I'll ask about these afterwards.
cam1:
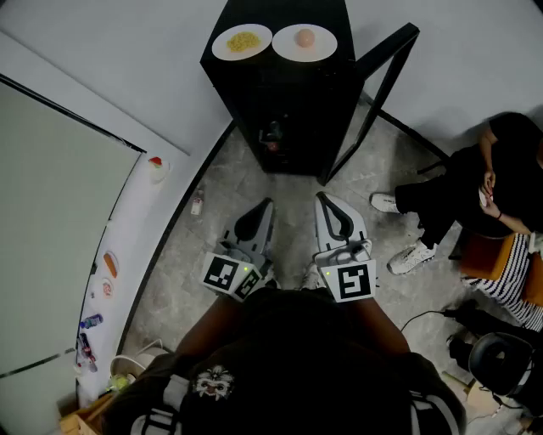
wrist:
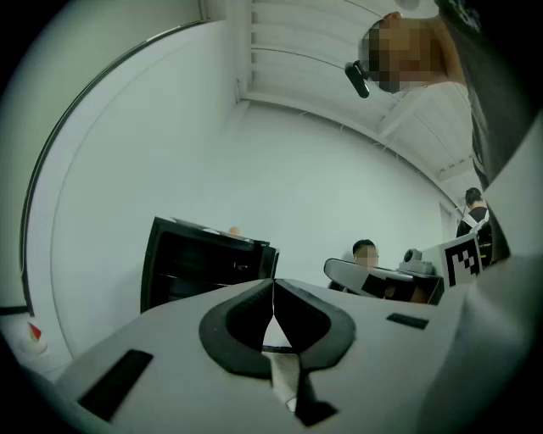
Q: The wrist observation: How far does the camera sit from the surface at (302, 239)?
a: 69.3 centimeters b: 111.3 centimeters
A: b
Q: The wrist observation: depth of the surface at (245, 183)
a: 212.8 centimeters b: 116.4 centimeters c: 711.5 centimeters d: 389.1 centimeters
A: b
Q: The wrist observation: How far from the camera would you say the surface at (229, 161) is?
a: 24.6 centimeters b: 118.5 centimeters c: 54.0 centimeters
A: b
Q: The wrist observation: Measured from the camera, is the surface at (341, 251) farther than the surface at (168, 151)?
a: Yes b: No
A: a
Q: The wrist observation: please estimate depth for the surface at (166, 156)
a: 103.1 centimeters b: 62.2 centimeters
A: b
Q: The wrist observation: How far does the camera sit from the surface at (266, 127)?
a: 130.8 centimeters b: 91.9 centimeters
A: a
